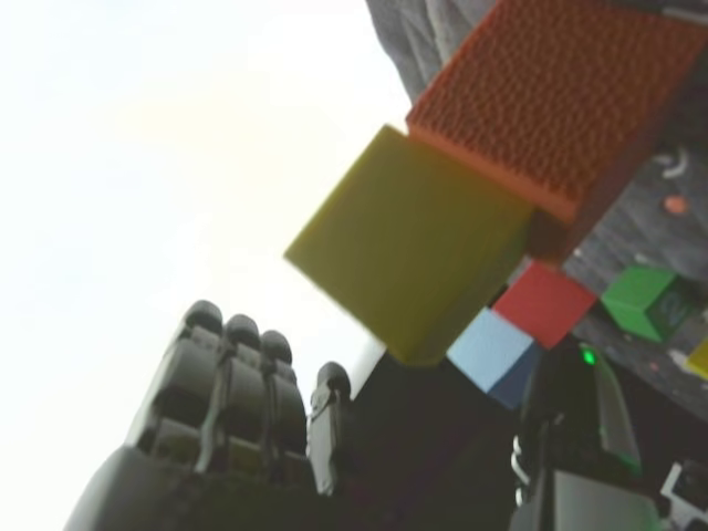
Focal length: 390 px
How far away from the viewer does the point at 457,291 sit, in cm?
7.9
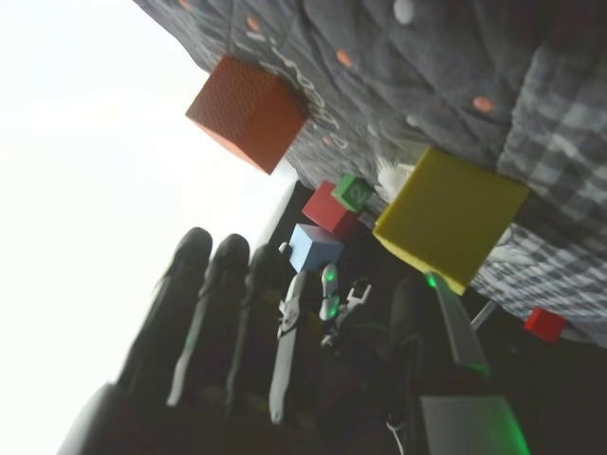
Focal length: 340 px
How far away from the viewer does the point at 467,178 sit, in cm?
13.1
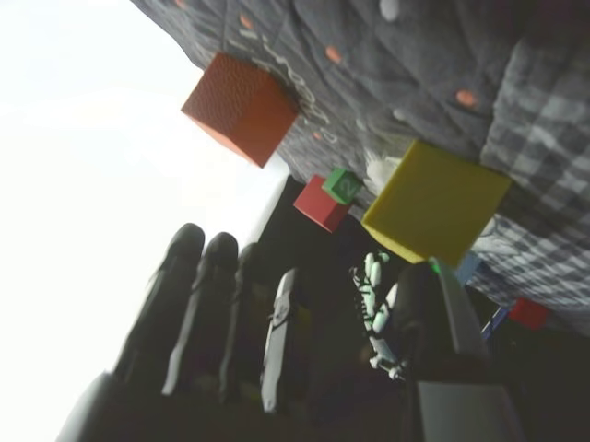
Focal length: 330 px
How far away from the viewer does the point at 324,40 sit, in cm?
11.2
